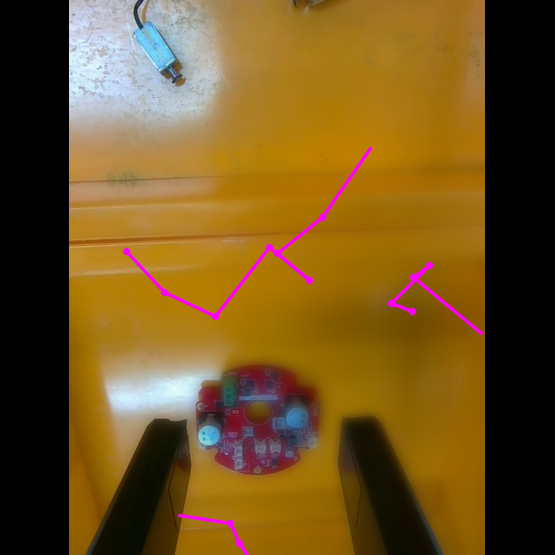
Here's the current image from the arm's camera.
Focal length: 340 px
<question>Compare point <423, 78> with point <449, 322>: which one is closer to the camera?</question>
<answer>Point <423, 78> is closest.</answer>
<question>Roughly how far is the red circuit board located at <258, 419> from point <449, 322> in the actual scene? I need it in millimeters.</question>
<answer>155 mm or so.</answer>
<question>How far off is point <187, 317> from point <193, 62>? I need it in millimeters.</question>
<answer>Just about 153 mm.</answer>
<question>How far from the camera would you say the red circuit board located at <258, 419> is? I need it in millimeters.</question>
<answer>It's roughly 253 mm from the lens.</answer>
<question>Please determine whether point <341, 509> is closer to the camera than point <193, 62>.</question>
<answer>no</answer>
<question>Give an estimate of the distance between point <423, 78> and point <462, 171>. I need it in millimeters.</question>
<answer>Roughly 59 mm in a straight line.</answer>
